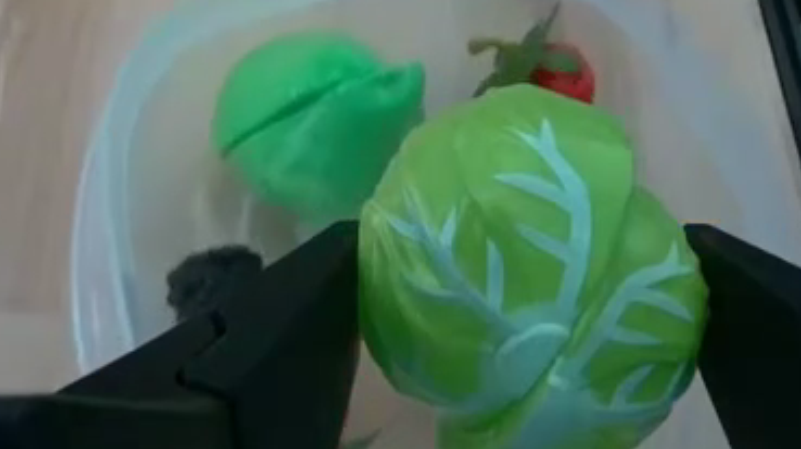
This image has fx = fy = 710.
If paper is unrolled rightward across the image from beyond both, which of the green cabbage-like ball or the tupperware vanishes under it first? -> the tupperware
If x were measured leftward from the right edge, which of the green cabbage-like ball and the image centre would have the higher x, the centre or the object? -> the centre
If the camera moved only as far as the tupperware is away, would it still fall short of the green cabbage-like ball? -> no
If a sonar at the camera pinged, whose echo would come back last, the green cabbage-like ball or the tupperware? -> the tupperware
